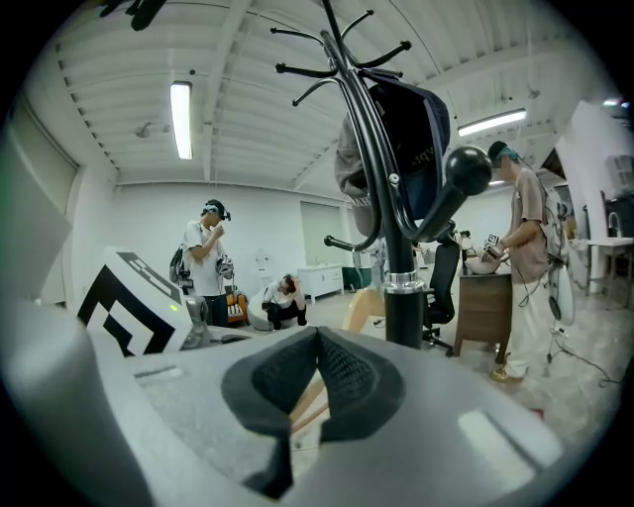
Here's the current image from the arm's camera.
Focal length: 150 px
Input: What's the depth to the spot at (371, 186)? A rough figure will do. Reply in plain English.
Output: Roughly 19 centimeters from the viewpoint.
Input: At what distance from the camera does the spot at (313, 133) appear? A rough figure will do. Reply in plain English.
Output: 202 centimeters from the camera.
Input: Ranking the spot at (236, 140) and the spot at (273, 183) by distance from the camera, which comes out farther? Reply in plain English.
Output: The spot at (273, 183) is further away.
Input: Are the camera and the spot at (257, 197) separated by more than 200 centimeters? Write 1 for yes and 0 for no.
Output: 1
Input: quick check: the spot at (265, 230) or the spot at (331, 227) closer to cam? Reply in plain English.
Output: The spot at (265, 230) is closer.
Input: The spot at (371, 186) and the spot at (236, 140): distance? A rough figure will do. Reply in plain English.
Output: It's about 270 centimeters.
